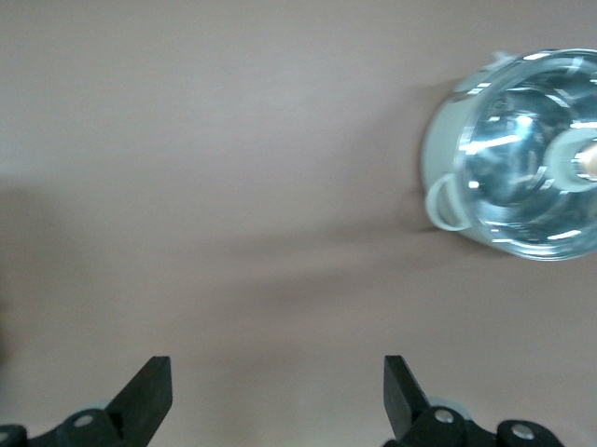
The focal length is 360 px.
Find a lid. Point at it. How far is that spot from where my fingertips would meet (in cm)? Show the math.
Where the fingertips would meet: pixel (278, 363), depth ≈ 16.4 cm
Lid: pixel (525, 167), depth ≈ 51.1 cm
Forward = object depth - fingertip depth = 51.1 - 16.4 = 34.7 cm
Right of the fingertips ≈ 33.0 cm
Down from the fingertips ≈ -14.8 cm
Straight-line distance = √(forward² + right² + down²) = √(34.7² + 33.0² + (-14.8)²) = 50.1 cm
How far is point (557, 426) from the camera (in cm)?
63.1
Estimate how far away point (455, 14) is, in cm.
50.5
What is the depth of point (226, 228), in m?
0.557
